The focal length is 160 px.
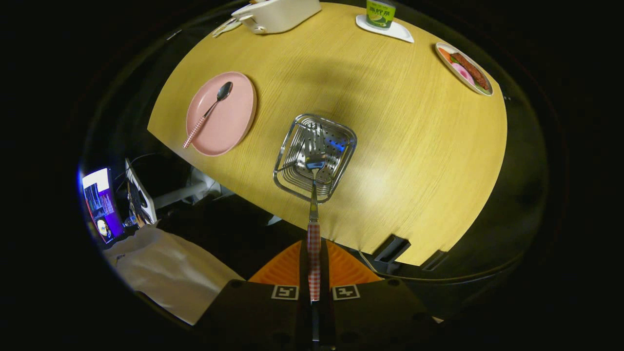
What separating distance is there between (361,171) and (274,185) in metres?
0.16

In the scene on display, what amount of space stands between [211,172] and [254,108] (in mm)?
188

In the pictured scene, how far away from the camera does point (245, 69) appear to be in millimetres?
242

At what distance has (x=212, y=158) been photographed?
301mm

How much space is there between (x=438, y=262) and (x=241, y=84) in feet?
2.23

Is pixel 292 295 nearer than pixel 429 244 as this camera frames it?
Yes

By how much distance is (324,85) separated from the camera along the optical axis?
0.24m

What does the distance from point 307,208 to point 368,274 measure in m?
0.23

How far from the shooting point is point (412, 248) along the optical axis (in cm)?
29.2

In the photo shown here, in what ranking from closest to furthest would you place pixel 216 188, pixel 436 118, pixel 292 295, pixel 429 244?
1. pixel 292 295
2. pixel 436 118
3. pixel 429 244
4. pixel 216 188

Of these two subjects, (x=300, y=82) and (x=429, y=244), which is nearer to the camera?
(x=300, y=82)

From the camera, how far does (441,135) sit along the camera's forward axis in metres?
0.23

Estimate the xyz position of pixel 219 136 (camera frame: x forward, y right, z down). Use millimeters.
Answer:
(281, -203, -111)

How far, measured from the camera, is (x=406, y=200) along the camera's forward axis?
0.882ft

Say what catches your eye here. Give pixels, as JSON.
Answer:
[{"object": "pale cloth", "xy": [165, 273]}, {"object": "white coaster", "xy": [396, 30]}]

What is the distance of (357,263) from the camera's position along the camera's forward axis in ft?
0.32

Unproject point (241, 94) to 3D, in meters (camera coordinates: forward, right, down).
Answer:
(0.255, -0.153, -0.205)

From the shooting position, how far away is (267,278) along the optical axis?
0.258 ft
